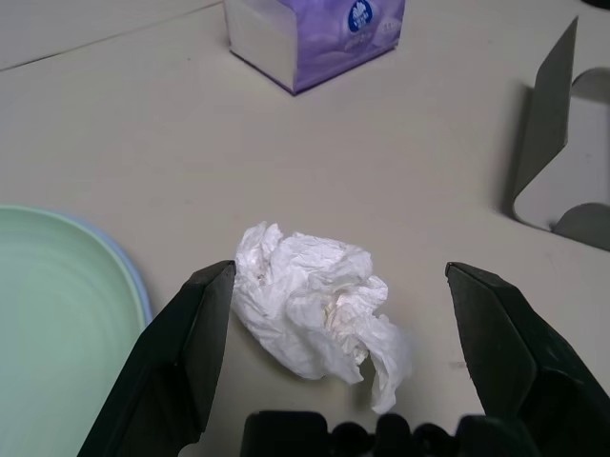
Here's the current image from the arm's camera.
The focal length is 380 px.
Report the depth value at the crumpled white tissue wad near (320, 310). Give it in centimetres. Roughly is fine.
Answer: About 14 cm
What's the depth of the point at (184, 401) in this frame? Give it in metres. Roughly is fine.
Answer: About 0.08 m
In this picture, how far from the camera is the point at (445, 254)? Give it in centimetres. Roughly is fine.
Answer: About 20 cm
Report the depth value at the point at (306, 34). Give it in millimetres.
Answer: About 251 mm
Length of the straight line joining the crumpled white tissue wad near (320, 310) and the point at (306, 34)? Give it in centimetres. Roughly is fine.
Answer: About 20 cm
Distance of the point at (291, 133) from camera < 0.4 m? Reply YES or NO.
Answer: YES
